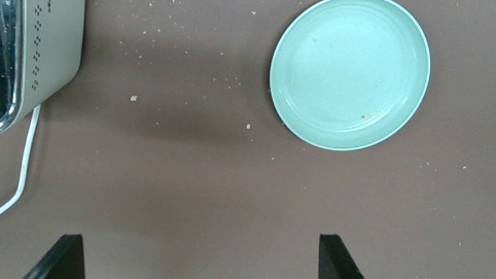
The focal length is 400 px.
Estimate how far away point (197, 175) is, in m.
0.542
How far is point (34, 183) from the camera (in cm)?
53.6
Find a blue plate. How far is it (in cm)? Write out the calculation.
Pixel: (351, 61)
Edges: (276, 109), (423, 35)
Apparent span = √((423 − 276)² + (109 − 35)²) = 165 px
Actual span ≈ 19.8 cm
Depth = focal length × actual span ÷ apparent span = 400 × 19.8 ÷ 165 = 48.0 cm
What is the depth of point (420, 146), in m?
0.543
